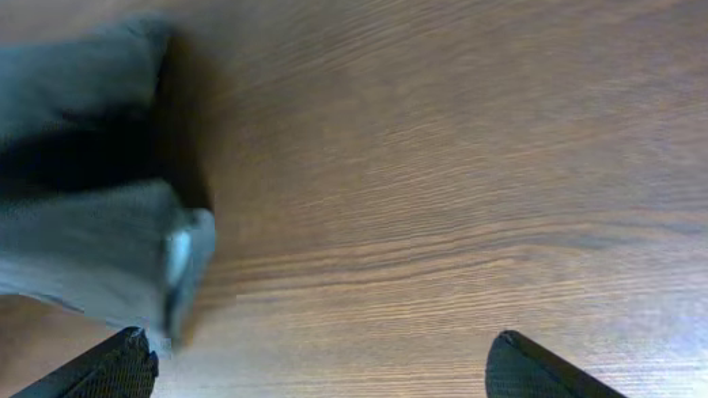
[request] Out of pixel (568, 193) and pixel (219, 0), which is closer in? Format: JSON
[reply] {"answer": "pixel (568, 193)"}
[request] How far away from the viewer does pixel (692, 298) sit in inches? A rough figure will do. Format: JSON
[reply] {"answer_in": 11}
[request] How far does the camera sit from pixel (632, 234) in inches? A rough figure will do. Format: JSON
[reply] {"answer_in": 11}
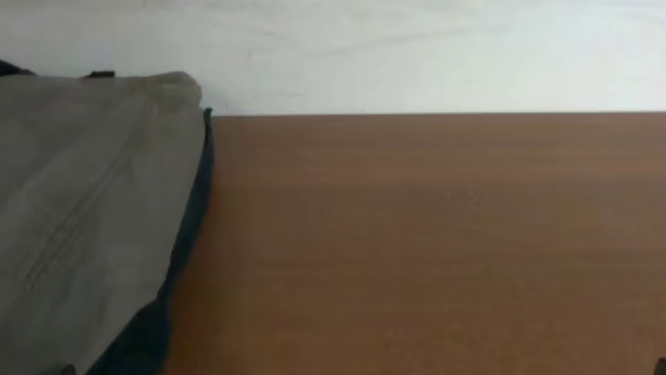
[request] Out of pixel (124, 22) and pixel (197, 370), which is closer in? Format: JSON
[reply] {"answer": "pixel (197, 370)"}
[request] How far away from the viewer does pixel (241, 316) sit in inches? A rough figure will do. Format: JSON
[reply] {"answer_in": 14}
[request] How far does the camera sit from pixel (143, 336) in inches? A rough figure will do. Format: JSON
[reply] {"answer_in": 13}
